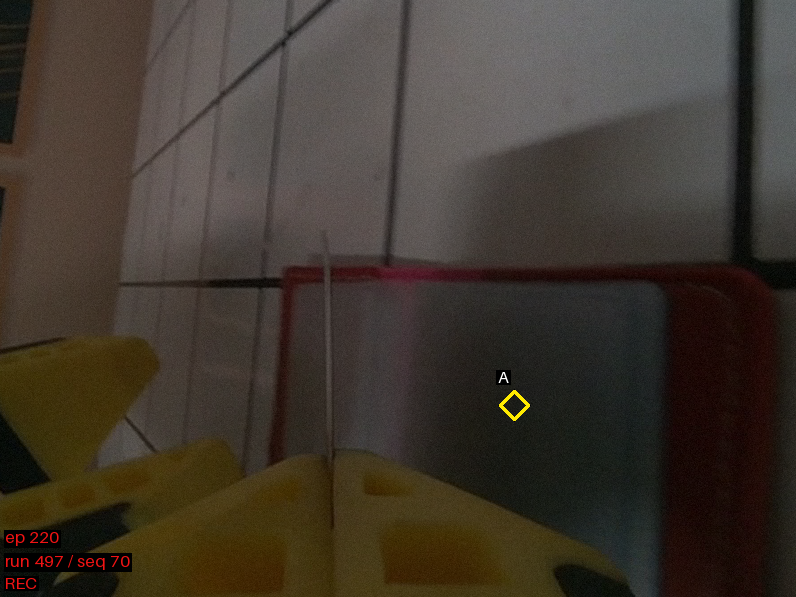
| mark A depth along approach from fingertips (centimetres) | 3.4 |
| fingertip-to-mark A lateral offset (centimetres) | right 3.4 |
